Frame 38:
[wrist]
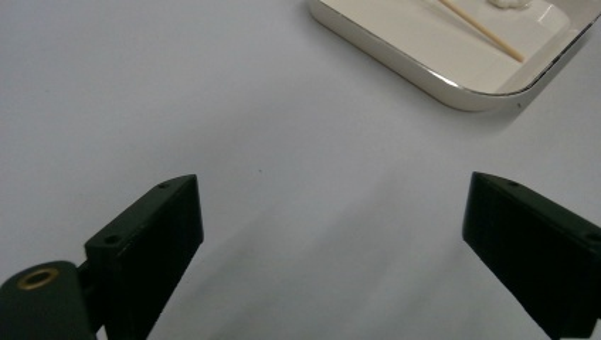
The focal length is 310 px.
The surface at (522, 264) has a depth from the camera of 7.3 cm.
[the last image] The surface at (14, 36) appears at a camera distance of 18.5 cm.
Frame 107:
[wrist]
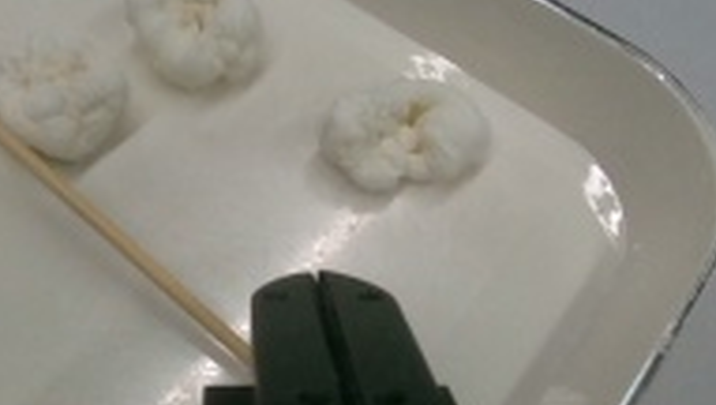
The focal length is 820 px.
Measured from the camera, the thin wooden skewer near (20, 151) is 13.1 cm away.
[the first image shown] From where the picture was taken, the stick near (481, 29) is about 19.2 cm away.
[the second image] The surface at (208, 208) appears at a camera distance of 13.6 cm.
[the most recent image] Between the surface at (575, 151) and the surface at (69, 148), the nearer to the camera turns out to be the surface at (69, 148).
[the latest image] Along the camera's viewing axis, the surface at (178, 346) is 12.3 cm out.
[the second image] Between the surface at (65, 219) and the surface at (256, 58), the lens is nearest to the surface at (65, 219).
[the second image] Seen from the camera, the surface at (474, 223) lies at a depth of 14.4 cm.
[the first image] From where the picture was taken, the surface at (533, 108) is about 16.5 cm away.
